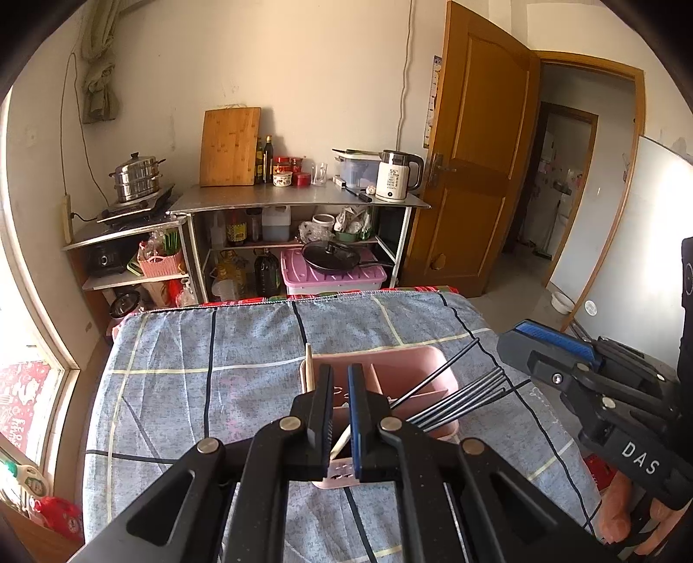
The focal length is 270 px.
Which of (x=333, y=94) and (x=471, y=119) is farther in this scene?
(x=333, y=94)

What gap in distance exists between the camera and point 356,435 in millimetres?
75

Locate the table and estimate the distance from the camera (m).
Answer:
(173, 389), 0.334 m

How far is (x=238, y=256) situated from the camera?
1423 mm

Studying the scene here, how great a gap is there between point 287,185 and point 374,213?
1.797ft

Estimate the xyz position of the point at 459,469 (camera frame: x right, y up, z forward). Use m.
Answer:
(0.033, -0.048, 0.061)

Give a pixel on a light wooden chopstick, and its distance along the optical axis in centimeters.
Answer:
(308, 367), 24.2 centimeters

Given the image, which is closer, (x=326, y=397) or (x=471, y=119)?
(x=326, y=397)

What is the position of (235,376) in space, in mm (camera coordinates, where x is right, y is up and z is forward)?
(-165, -112, 372)

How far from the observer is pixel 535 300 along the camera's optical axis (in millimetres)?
2047

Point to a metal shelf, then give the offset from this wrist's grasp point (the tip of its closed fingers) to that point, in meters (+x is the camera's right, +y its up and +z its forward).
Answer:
(299, 199), offset (-0.190, 0.483, 0.949)

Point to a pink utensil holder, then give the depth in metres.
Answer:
[416,373], 0.286 metres

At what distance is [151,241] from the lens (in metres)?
0.976

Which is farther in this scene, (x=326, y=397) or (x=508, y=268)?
(x=508, y=268)

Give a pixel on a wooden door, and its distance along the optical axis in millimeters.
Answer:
(472,173), 1249 millimeters

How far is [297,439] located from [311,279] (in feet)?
4.092

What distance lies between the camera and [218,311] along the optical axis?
0.476 meters

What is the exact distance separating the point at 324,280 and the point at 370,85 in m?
1.164

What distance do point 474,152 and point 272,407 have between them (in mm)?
1520

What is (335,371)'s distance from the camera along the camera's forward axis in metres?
0.260

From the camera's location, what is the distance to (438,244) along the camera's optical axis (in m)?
1.508

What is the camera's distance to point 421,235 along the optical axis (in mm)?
1436
